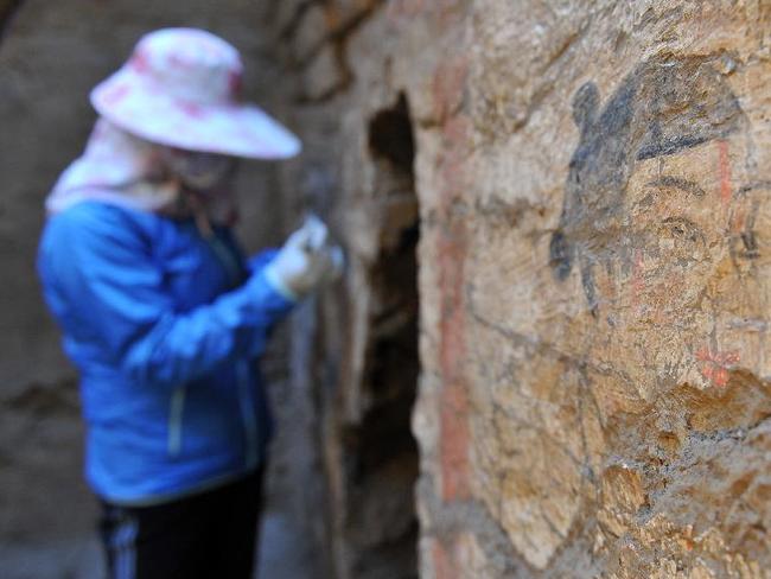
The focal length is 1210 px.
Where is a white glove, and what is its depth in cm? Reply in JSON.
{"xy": [305, 261], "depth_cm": 206.7}
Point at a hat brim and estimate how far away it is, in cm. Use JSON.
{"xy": [192, 121], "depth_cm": 201.2}
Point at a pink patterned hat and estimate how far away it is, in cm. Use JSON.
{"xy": [191, 97], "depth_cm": 204.5}
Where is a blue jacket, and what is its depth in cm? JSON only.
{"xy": [161, 348], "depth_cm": 191.9}
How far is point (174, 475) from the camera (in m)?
2.055
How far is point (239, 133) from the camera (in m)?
2.055
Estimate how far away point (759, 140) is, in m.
1.105
